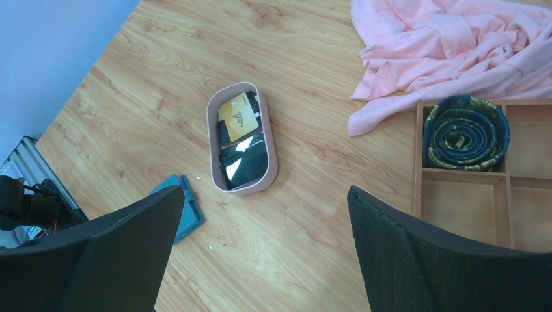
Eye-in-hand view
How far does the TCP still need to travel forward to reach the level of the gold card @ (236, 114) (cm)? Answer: 28.7 cm.
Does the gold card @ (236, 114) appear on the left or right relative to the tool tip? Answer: Left.
